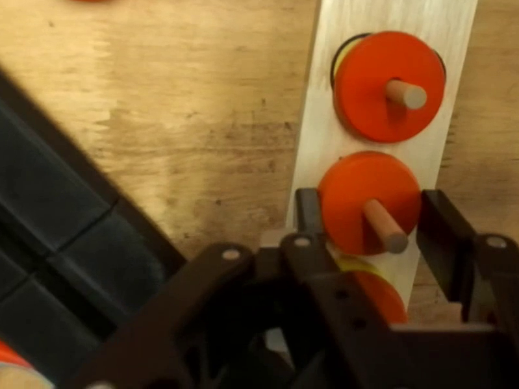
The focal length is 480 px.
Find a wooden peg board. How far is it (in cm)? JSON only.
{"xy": [377, 0], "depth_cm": 16.3}
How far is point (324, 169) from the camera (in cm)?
17.4
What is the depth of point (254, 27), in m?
0.169
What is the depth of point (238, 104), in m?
0.175
